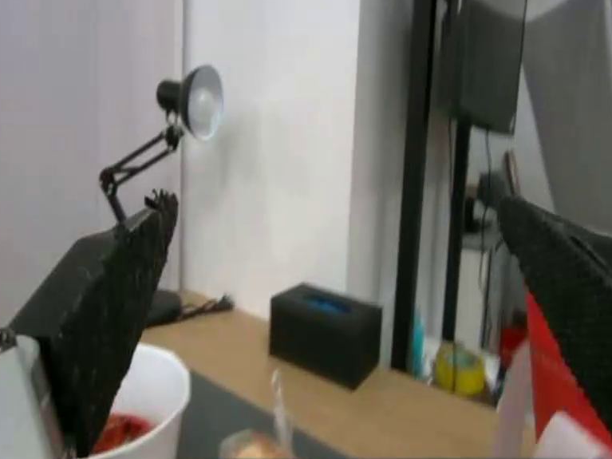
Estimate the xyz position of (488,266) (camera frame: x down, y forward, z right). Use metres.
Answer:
(0.128, 1.806, 0.854)

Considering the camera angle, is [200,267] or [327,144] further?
[200,267]

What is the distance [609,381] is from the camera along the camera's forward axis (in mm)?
79

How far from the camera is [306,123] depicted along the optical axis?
2.895ft

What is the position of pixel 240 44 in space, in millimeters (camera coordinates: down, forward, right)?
(-348, 956, -164)

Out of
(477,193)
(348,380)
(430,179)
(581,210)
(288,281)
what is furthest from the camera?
(477,193)

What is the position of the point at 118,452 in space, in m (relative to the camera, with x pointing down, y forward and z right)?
(0.168, 0.395, -0.189)

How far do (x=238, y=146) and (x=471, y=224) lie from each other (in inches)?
50.36

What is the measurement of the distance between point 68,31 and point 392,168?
1017mm

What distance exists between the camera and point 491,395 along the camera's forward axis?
101.3 centimetres

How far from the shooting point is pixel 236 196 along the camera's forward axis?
1008mm

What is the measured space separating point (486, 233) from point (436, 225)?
77.1cm

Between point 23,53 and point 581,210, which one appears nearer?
point 23,53

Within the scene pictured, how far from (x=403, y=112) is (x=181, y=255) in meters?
0.687

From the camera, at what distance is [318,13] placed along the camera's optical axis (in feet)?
2.750

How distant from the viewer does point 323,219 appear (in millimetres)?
880

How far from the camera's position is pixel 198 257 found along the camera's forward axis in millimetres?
1098

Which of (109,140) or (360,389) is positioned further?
(109,140)

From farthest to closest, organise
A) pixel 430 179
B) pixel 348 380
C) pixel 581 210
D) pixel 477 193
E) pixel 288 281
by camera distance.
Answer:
pixel 477 193 → pixel 581 210 → pixel 430 179 → pixel 288 281 → pixel 348 380

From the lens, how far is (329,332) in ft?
2.409

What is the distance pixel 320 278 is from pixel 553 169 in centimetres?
132.1

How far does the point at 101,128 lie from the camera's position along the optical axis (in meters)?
1.265

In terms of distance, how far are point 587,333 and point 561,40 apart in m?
1.652
